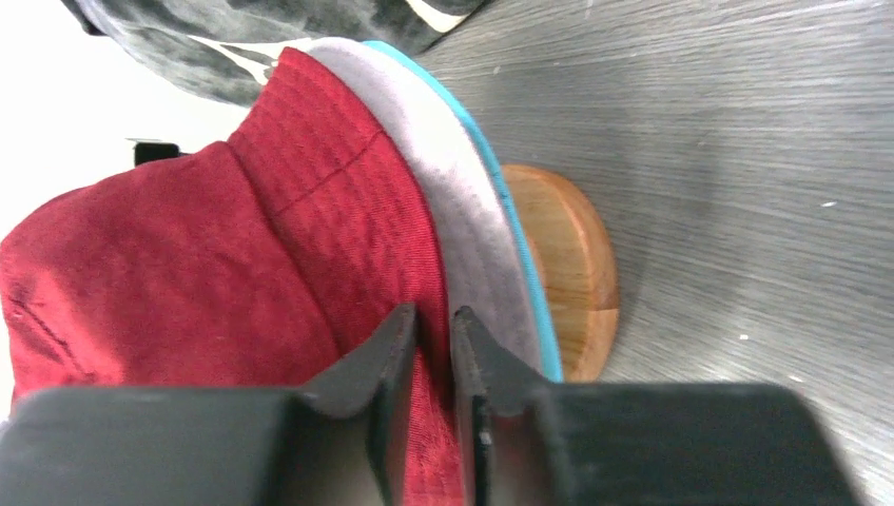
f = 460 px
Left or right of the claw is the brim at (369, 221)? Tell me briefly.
The brim at (369, 221)? left.
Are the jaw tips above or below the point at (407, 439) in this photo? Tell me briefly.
The jaw tips appear above the point at (407, 439) in the photo.
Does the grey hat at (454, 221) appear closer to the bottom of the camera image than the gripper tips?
No.
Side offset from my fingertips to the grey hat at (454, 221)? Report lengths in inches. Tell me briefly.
0.3 inches to the right.
